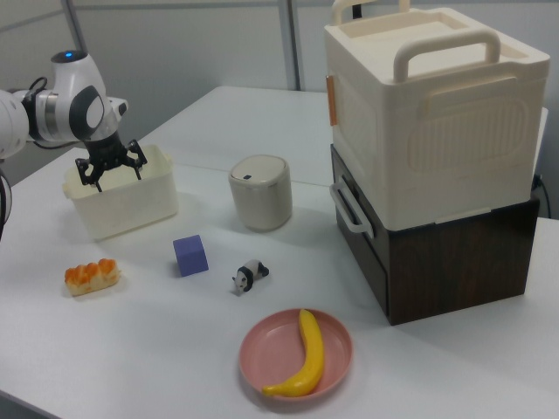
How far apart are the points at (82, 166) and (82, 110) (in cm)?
22.5
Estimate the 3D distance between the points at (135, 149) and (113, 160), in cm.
5.6
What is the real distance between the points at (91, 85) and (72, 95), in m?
0.059
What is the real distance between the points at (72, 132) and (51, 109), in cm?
5.4
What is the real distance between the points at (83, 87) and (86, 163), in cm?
22.9
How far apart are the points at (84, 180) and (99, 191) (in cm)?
5.4
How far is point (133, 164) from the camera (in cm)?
123.7
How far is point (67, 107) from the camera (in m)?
0.967
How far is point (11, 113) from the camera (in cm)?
76.3
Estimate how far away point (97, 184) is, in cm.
122.8
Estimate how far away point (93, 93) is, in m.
1.018
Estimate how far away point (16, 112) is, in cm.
77.4
